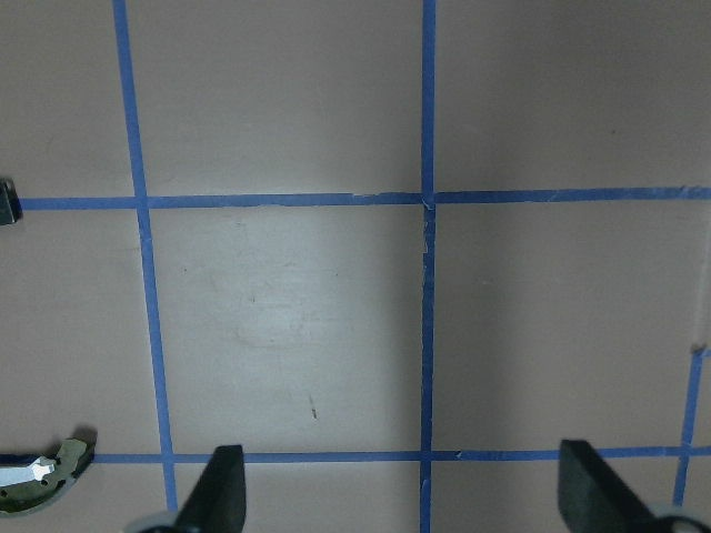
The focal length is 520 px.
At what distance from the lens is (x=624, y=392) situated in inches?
18.34

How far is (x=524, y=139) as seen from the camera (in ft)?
1.375

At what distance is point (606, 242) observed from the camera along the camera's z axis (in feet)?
1.432

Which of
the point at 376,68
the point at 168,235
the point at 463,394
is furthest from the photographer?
the point at 463,394

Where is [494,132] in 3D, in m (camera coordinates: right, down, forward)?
(0.111, -0.110, 0.418)

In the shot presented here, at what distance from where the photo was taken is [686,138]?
1.370ft

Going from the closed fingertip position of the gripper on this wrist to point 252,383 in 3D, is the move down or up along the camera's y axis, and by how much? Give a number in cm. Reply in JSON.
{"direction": "down", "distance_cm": 4.7}

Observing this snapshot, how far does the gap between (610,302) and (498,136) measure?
0.176 meters

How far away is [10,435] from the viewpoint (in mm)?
480

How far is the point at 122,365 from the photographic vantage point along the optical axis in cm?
46.4

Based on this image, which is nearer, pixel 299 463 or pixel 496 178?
pixel 496 178

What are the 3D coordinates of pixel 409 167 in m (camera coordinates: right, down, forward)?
(0.042, -0.084, 0.424)

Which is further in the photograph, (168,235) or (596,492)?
(168,235)

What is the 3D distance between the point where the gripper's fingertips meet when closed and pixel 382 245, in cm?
28.9

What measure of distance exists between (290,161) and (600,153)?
9.99 inches

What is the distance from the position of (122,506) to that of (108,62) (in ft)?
1.326

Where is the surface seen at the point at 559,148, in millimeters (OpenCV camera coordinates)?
(164, -98, 420)

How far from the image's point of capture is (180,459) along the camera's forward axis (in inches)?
19.05

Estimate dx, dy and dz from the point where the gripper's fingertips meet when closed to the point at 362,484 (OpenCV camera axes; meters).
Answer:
(-0.008, 0.148, 0.328)

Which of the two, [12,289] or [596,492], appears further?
[12,289]

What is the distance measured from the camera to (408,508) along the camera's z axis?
1.620 feet

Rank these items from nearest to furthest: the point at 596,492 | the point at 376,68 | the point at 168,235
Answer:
the point at 596,492, the point at 376,68, the point at 168,235

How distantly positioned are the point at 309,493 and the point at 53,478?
22.9 centimetres

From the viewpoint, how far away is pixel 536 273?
44.3 cm

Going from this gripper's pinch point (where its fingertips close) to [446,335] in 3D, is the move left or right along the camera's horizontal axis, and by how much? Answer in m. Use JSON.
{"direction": "right", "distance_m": 0.065}

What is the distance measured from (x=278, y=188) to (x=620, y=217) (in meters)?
0.287

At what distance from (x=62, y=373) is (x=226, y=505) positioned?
0.415 m
